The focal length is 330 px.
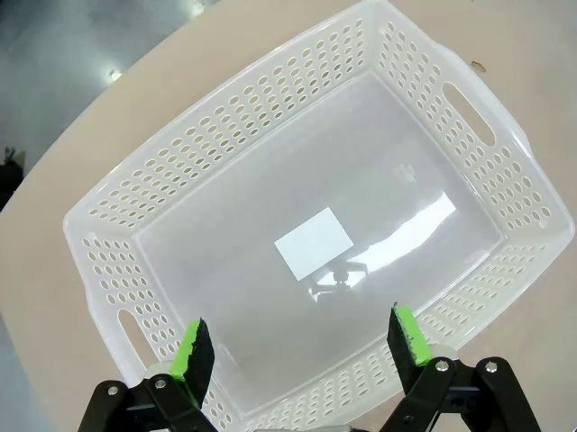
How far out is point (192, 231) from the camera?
26.0 cm

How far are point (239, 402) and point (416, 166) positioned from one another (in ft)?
0.775

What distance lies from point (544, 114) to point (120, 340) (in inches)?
15.58

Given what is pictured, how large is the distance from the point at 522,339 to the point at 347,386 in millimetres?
155

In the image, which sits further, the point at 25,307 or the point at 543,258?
the point at 25,307

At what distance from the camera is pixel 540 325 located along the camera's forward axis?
20.6 cm

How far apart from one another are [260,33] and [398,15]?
0.480 feet

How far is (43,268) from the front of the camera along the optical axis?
0.282 metres

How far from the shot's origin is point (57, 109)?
138.1cm

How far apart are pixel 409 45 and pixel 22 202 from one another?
42.5 cm

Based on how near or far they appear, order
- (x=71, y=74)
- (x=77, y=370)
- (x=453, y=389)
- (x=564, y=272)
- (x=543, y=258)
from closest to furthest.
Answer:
(x=453, y=389), (x=543, y=258), (x=564, y=272), (x=77, y=370), (x=71, y=74)

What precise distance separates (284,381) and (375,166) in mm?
182

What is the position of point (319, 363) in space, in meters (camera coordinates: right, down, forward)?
(0.024, 0.109, 0.231)

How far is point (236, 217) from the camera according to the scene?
25.6cm

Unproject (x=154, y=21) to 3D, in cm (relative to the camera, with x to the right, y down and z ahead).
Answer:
(-68.7, -102.5, 136.6)

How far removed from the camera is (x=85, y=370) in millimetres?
260

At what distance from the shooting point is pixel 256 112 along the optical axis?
0.230 metres

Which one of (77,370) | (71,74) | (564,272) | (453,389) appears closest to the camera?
(453,389)

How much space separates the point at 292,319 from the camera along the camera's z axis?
239mm

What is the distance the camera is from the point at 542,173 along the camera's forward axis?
0.154m

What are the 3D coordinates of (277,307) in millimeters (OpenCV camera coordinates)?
(-8, 66, 242)

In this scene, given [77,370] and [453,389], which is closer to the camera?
[453,389]

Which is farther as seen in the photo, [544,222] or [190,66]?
[190,66]
